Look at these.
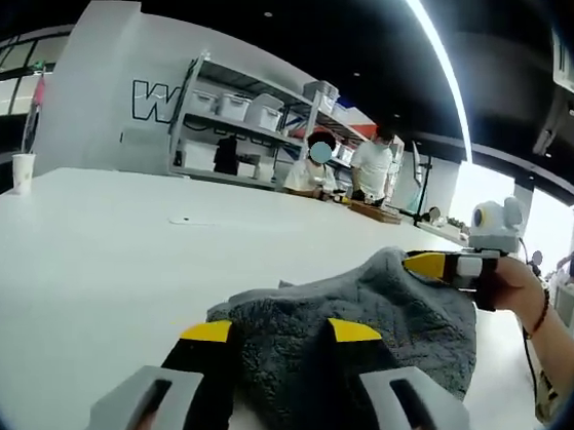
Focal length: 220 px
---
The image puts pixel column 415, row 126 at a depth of 417 centimetres.
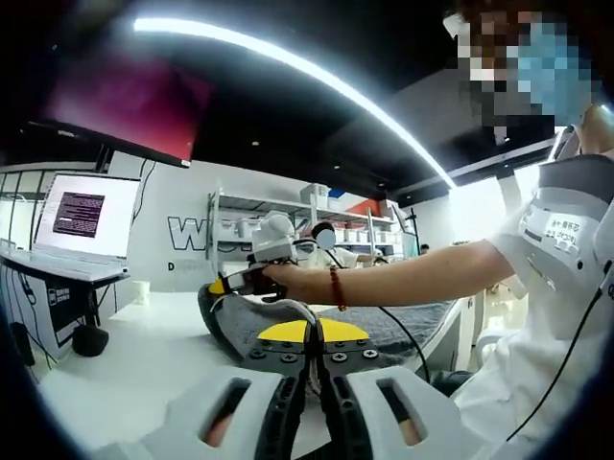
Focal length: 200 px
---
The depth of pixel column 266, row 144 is 301 centimetres.
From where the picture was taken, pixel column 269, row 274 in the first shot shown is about 26 centimetres away.
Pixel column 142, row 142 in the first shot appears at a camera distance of 148 centimetres.
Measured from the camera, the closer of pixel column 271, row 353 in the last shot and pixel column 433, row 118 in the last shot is pixel column 271, row 353 in the last shot.
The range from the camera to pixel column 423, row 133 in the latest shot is 308 centimetres.
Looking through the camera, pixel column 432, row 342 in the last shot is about 24 centimetres away.
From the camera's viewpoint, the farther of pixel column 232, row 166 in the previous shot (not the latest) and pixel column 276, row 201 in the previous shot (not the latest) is pixel column 232, row 166 in the previous shot (not the latest).
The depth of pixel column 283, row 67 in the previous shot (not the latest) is 272 centimetres.
